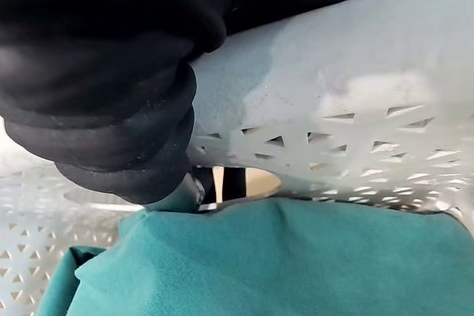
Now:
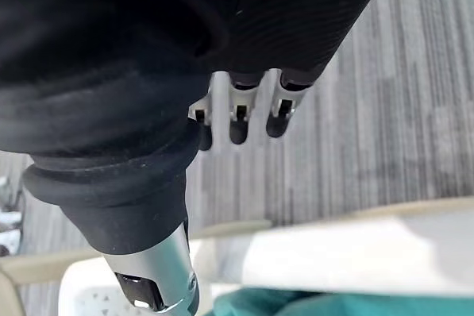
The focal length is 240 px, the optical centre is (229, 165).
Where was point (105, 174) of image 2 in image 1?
on the gripper
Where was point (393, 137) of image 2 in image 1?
hidden
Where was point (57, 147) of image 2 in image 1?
on the gripper
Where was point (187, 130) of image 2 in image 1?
on the gripper
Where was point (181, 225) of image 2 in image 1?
on the gripper
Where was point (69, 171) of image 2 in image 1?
on the gripper
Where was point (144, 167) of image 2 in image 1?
on the gripper
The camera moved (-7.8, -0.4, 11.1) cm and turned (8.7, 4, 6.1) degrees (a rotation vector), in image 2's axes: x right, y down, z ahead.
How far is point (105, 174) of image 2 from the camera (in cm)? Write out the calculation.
Same point in image 1: it moves with the camera, so can't triangulate
Estimated depth ≈ 5.5 cm
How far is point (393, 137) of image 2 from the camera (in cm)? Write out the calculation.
Same point in image 1: hidden, so can't triangulate
Estimated depth ≈ 51.3 cm
